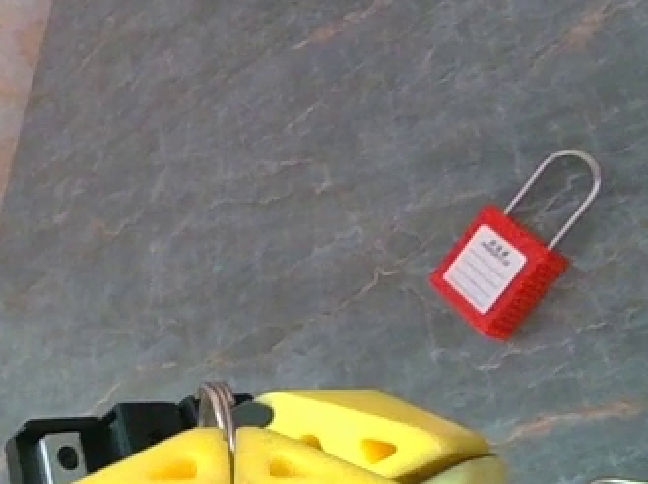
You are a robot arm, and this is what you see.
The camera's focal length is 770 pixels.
How long is the padlock at <497, 272>? Report lengths in inches.
It's about 3.5 inches long.
Find the true width of the padlock at <497, 272>. Report lengths in inches.
Probably around 1.6 inches.
